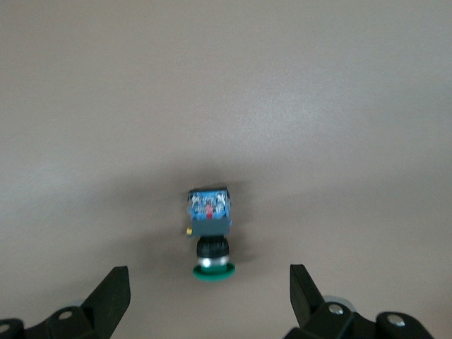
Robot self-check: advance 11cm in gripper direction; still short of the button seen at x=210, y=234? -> No.
